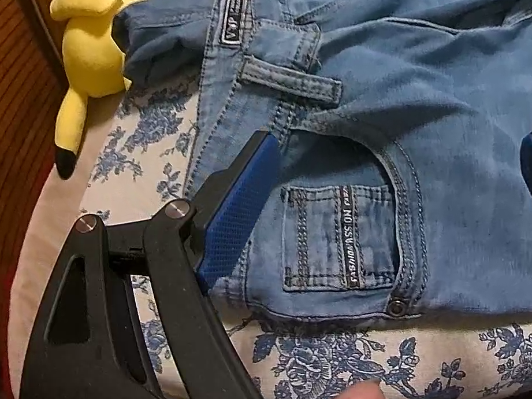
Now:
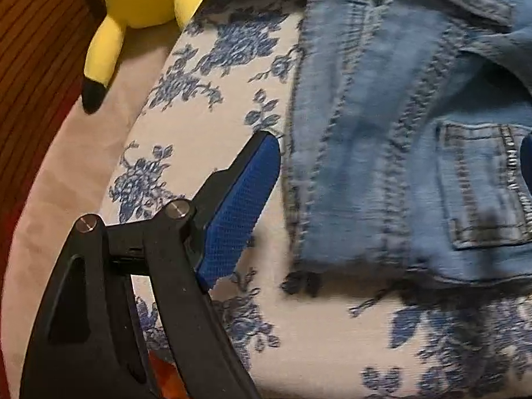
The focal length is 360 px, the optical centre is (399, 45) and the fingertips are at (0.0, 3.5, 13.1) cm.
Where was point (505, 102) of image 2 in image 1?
[351, 164]
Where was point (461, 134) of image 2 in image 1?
[304, 196]
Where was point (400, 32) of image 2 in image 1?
[239, 119]
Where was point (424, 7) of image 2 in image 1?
[258, 95]
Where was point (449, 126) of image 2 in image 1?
[293, 191]
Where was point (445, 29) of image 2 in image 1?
[275, 112]
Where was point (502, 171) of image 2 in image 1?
[337, 228]
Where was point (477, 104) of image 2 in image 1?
[323, 168]
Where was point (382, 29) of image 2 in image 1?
[225, 118]
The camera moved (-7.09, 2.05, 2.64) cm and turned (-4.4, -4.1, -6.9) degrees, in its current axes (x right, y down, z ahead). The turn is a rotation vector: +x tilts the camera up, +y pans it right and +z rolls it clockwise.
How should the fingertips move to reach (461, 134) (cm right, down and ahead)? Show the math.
In image 1: (304, 196)
Lens distortion: too large to triangulate
Estimated depth ≈ 14.9 cm
Right of the camera ≈ 2.7 cm
Down from the camera ≈ 3.8 cm
From the fingertips = (right, down, depth) − fingertips = (2.7, 3.8, 14.9) − (0.0, 3.5, 13.1) = (2.7, 0.3, 1.8) cm
Between the fingers? no
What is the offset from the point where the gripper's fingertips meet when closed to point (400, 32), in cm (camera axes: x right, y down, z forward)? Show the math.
In image 1: (239, 119)
Lens distortion: too large to triangulate
Estimated depth ≈ 14.4 cm
Right of the camera = (x − centre x) × depth ÷ focal length = (400 − 399) × 14.4 ÷ 360 = 0.0 cm
Down from the camera = (y − centre y) × depth ÷ focal length = (32 − 45) × 14.4 ÷ 360 = -0.5 cm
From the fingertips = (right, down, depth) − fingertips = (0.0, -0.5, 14.4) − (0.0, 3.5, 13.1) = (0.0, -4.0, 1.3) cm
Between the fingers? no
